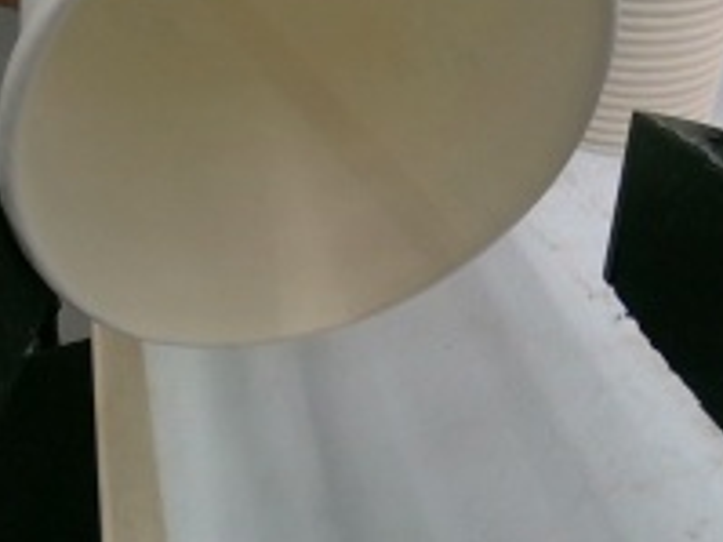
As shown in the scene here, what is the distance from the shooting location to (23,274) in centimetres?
9.5

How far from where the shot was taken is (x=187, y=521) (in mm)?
202

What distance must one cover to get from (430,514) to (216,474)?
2.23 inches

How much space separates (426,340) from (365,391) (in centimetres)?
2.7

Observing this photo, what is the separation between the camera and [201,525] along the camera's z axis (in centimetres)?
20.1

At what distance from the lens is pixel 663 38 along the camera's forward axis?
0.959 feet

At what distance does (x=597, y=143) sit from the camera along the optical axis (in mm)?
322

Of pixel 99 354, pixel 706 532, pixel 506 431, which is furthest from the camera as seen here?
pixel 99 354

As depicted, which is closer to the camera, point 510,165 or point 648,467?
point 510,165

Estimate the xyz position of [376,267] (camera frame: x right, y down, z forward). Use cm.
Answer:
(0.2, -0.1, 14.1)

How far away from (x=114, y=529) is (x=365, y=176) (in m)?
0.120

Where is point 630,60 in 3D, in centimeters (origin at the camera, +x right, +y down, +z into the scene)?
(9.8, -7.8, 29.9)

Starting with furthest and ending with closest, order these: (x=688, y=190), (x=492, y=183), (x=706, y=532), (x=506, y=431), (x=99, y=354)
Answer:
1. (x=99, y=354)
2. (x=506, y=431)
3. (x=706, y=532)
4. (x=492, y=183)
5. (x=688, y=190)

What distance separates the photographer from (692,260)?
0.102 metres

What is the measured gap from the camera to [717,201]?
0.097 meters

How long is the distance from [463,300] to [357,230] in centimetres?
12.4

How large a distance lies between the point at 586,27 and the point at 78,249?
0.252 ft

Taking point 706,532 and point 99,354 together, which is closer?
point 706,532

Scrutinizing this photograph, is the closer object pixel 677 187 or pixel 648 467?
pixel 677 187

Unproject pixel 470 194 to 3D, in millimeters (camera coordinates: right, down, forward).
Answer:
(18, -13, 132)

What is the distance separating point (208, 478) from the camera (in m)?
0.211

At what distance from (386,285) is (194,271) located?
34 millimetres

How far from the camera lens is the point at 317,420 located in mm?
225
